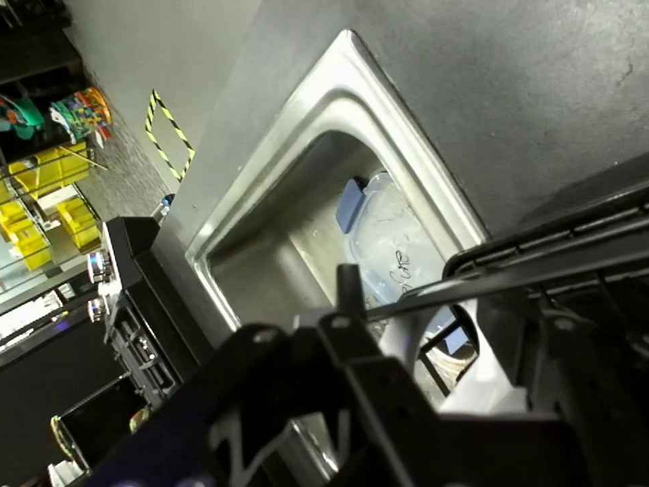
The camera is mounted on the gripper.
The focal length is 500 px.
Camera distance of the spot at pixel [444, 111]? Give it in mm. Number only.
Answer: 277
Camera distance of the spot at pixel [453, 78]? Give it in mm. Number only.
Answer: 262
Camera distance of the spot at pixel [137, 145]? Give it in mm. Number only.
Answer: 3387
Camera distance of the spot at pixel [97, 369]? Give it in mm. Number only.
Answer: 2067
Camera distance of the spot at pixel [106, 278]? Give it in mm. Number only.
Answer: 959
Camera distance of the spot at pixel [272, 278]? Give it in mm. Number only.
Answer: 758
